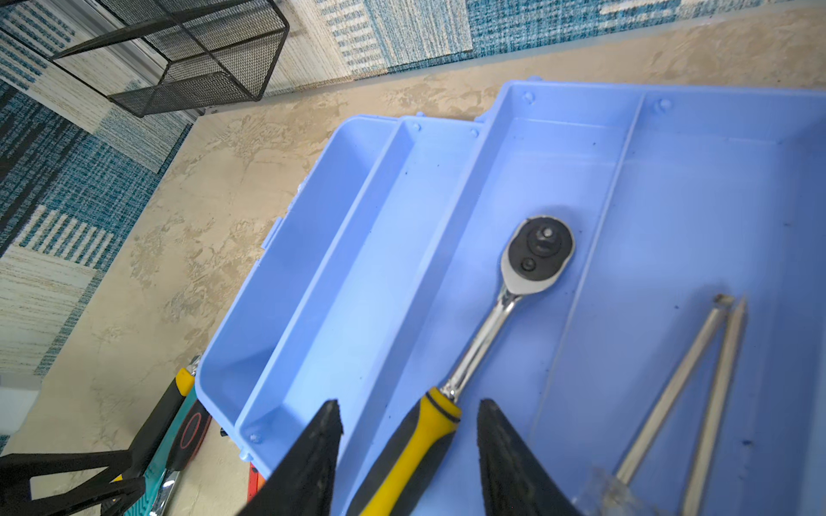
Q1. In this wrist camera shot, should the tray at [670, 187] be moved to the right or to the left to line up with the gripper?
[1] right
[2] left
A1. [2] left

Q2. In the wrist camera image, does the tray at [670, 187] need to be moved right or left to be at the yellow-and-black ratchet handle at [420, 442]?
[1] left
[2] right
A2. [1] left

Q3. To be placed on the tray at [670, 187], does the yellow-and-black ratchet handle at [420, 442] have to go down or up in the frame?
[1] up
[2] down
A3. [1] up

